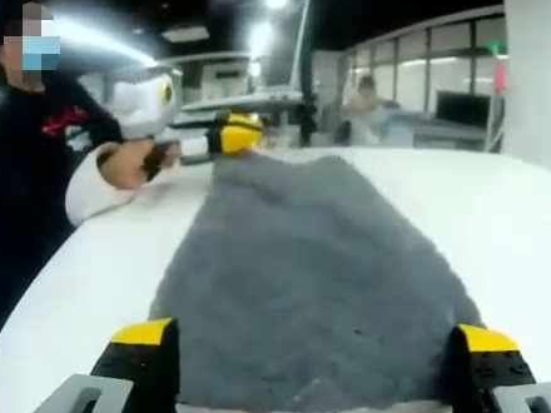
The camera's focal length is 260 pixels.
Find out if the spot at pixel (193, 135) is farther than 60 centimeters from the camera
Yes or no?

No.

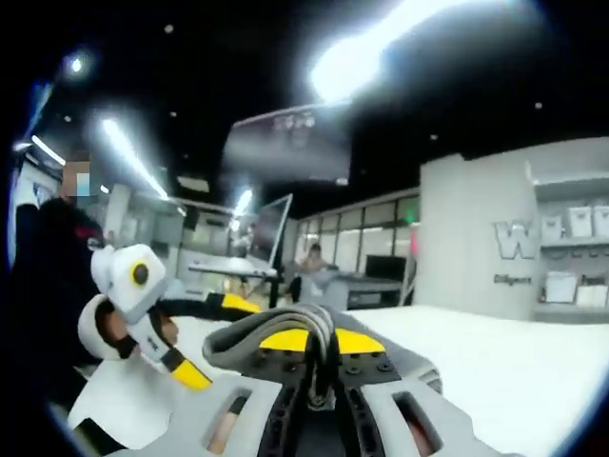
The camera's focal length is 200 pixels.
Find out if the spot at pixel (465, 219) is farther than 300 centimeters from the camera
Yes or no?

No.

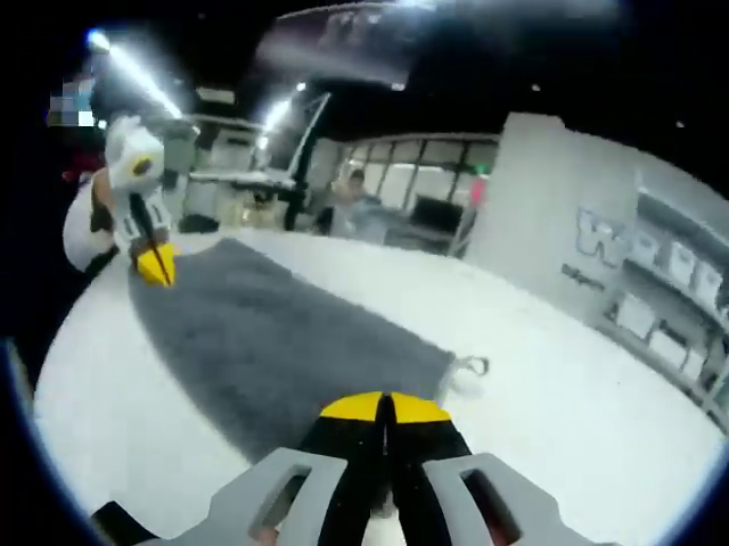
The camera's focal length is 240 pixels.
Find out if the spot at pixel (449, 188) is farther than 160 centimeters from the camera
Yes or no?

Yes.

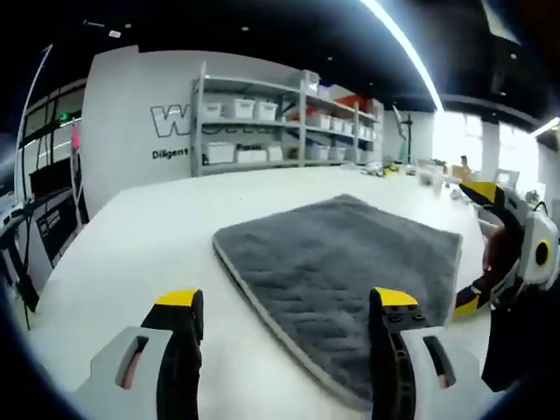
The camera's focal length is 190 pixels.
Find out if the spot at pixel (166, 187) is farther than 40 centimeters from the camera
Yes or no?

Yes.

